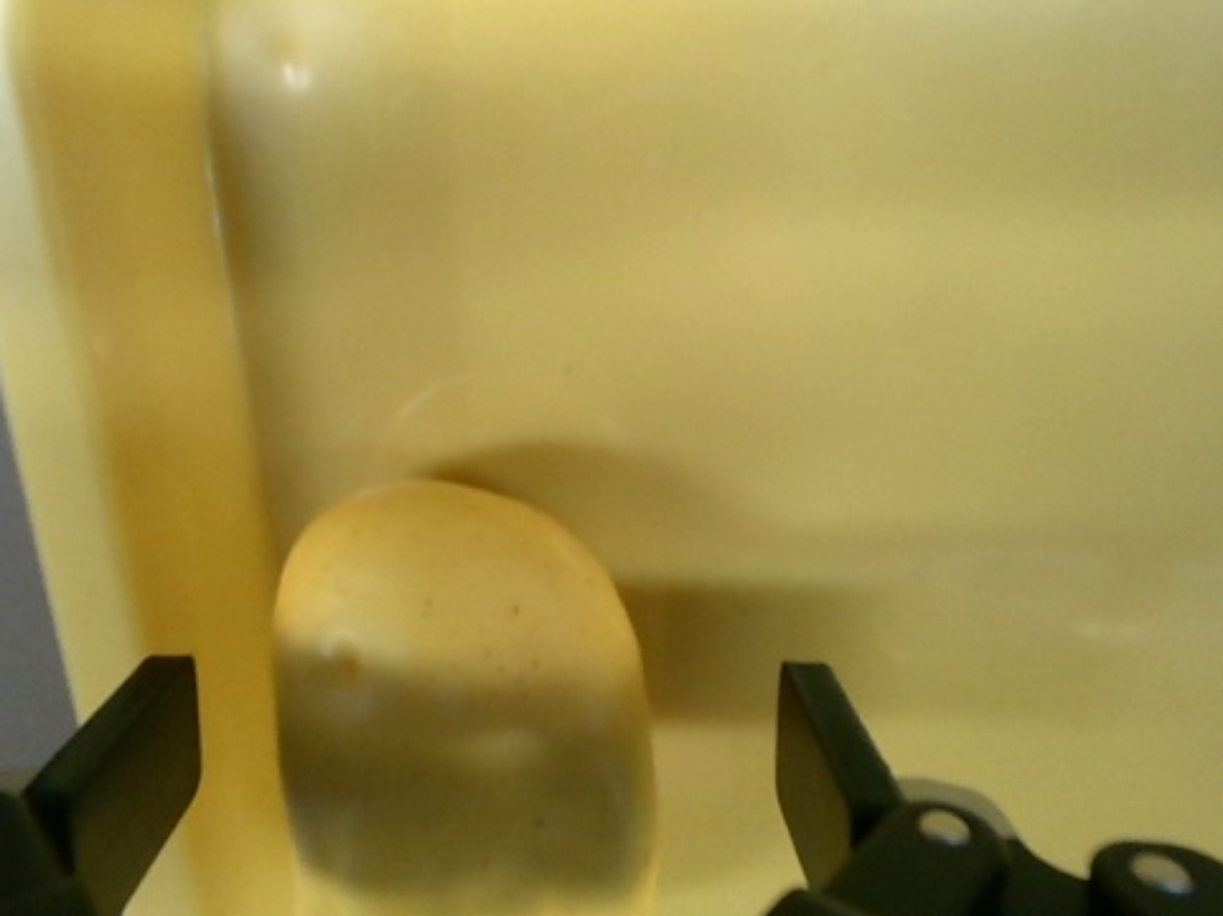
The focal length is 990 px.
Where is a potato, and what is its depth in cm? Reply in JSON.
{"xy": [466, 713], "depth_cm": 14.4}
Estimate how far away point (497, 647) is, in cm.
14.5
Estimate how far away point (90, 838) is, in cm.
11.7
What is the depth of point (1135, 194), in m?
0.154
